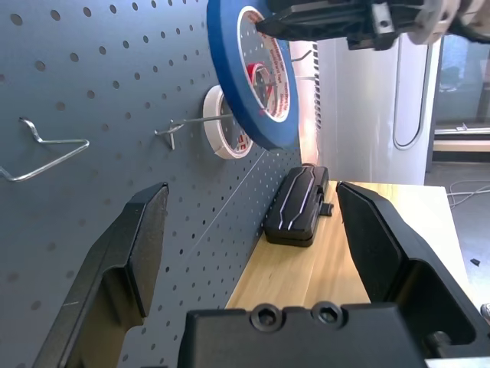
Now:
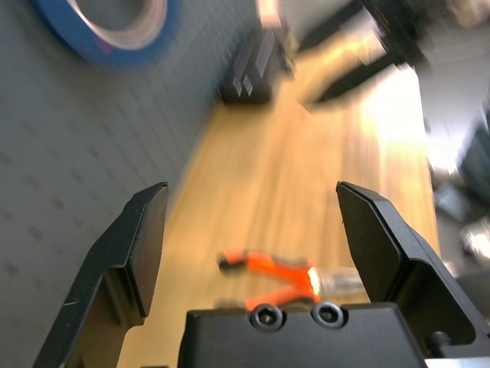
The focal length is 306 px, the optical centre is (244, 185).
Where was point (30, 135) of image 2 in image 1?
hidden
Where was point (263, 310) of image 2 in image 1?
on the gripper
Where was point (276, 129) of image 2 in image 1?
[313, 270]
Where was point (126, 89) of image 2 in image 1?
[186, 233]
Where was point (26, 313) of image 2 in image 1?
out of view
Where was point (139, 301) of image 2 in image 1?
on the gripper
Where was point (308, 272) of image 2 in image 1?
out of view
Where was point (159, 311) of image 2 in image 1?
out of view
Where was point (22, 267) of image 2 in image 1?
out of view
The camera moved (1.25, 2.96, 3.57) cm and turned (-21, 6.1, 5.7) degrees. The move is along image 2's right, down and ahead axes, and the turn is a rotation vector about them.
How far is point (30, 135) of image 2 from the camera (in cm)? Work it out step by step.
In image 1: hidden, so can't triangulate
Depth by eye ≈ 19.4 cm
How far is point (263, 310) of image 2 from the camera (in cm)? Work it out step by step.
In image 1: it moves with the camera, so can't triangulate
Depth by eye ≈ 6.4 cm
